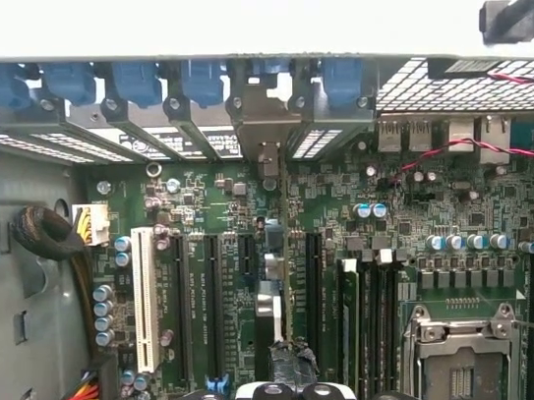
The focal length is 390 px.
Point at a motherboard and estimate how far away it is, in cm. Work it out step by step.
Position in the image: (395, 270)
Edges: (94, 264), (528, 282)
Size in pixels = √((528 - 94)² + (282 - 264)²) = 434 px
Actual size ≈ 27.2 cm
Distance from the camera = focal length × actual size / size in pixels = 390 × 27.2 / 434 = 24.4 cm
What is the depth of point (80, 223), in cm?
20.5
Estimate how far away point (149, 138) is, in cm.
15.9
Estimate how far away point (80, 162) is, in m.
0.218
